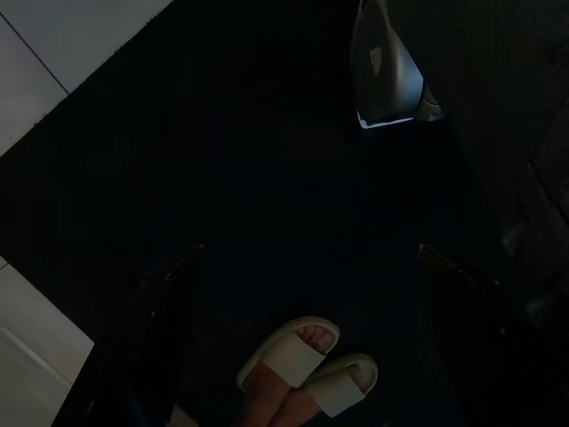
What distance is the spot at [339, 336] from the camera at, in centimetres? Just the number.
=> 60.2
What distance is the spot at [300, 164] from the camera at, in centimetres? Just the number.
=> 50.4
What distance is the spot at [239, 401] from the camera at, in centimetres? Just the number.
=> 65.3
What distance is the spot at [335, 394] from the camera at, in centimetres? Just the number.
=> 60.6
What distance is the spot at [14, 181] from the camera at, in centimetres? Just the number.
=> 52.1
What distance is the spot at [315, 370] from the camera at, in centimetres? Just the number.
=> 61.7
